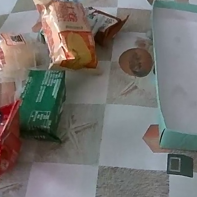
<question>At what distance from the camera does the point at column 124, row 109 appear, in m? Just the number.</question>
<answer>0.226</answer>
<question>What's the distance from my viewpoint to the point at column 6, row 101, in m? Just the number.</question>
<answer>0.243</answer>
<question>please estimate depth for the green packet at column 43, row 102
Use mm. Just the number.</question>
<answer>208</answer>
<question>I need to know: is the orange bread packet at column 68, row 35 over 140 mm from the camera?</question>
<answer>Yes</answer>
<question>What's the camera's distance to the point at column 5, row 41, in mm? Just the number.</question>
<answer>229</answer>
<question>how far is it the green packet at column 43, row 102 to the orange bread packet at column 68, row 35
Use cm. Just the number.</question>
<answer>6.9</answer>
